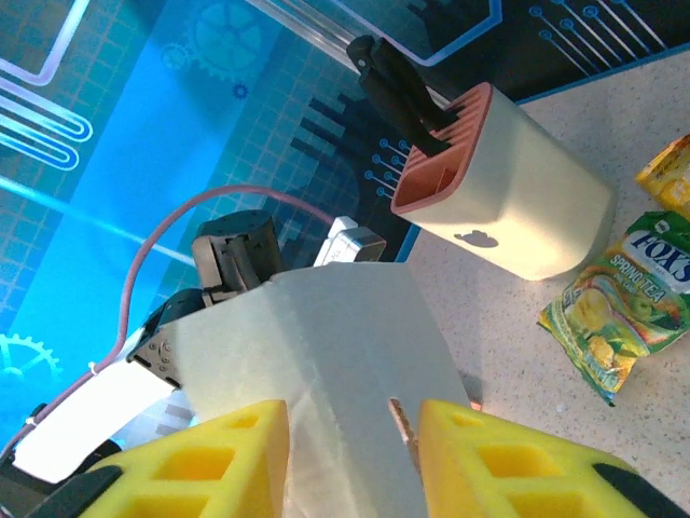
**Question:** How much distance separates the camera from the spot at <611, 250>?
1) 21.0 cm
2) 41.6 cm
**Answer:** 2)

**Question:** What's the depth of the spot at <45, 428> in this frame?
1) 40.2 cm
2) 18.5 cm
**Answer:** 1)

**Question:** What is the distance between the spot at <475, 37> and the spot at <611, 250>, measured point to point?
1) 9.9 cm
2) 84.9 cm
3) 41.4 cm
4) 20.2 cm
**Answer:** 3)

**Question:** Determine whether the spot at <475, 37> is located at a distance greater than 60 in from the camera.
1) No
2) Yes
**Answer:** 1)

